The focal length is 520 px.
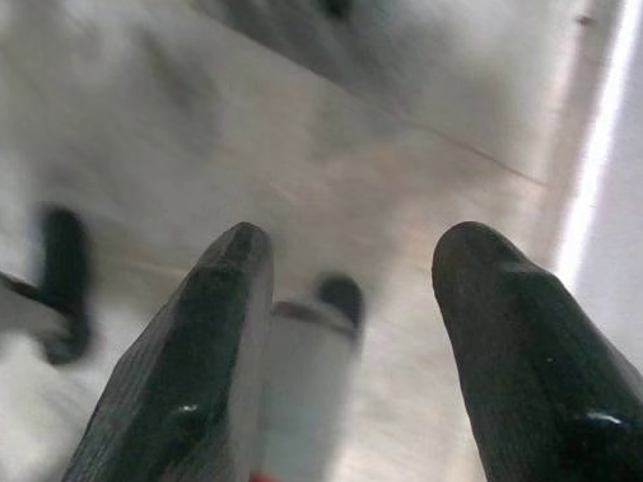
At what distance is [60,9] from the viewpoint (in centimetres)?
61.3

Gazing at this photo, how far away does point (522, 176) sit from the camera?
2.004 ft

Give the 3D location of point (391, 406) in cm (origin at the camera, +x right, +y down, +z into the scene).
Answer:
(8.3, 19.7, 62.5)

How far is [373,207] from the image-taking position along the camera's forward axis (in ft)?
2.007

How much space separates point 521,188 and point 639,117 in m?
0.149

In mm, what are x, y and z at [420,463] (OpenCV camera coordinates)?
(118, 266, 630)

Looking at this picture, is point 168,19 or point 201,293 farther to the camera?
point 168,19

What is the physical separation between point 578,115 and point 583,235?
0.149 meters

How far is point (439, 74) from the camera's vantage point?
60.5 centimetres

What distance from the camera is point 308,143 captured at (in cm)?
60.9

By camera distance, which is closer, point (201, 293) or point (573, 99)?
point (201, 293)

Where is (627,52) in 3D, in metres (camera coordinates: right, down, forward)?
(0.314, -0.194, 0.523)

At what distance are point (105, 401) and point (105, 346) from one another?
0.626m

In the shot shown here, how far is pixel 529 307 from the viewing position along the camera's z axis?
6.9 cm

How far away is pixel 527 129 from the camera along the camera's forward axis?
0.608 m

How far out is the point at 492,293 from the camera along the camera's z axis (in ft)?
0.251

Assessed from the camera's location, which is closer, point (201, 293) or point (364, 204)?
point (201, 293)

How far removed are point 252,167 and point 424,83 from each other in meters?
0.228

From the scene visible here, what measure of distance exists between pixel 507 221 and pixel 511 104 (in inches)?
5.49

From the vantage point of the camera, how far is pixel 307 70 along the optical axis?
60.7 cm

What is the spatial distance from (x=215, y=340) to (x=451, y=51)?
0.615 meters
